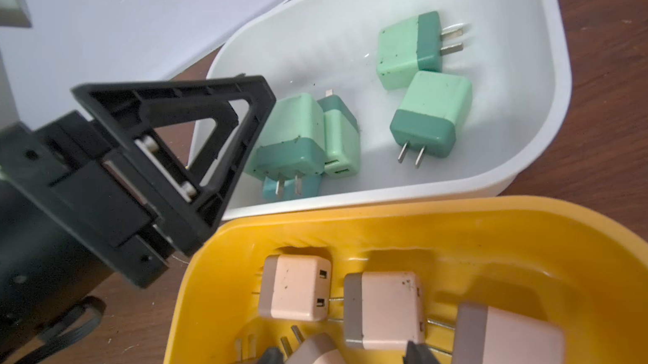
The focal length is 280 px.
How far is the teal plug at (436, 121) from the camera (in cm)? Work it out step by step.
Physical size ≈ 4.2 cm
Endpoints: (400, 105), (459, 132)
Size in the image = √((459 - 400)² + (132 - 105)²) = 65 px
Depth = focal length × physical size / size in the image = 280 × 4.2 / 65 = 18.1 cm
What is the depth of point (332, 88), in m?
0.267
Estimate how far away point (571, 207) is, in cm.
10.3
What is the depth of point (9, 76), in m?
0.411
